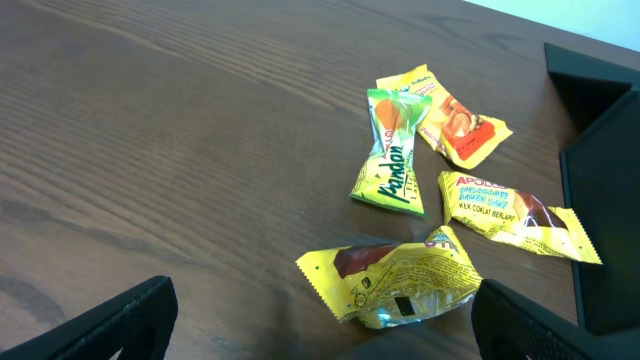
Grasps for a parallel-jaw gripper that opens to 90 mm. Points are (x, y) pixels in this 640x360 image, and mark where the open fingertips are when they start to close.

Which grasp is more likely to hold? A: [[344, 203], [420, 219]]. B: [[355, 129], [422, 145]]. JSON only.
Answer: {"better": "B", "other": "slips"}

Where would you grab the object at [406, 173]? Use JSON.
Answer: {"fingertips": [[356, 148], [419, 162]]}

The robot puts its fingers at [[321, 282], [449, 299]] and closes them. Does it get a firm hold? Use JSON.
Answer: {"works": false, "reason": "too_narrow"}

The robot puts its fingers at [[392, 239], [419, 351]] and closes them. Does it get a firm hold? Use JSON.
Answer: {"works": true}

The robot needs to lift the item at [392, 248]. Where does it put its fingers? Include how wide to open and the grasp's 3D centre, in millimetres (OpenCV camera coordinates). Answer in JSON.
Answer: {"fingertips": [[375, 240], [413, 345]], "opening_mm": 66, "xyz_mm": [44, 68, 202]}

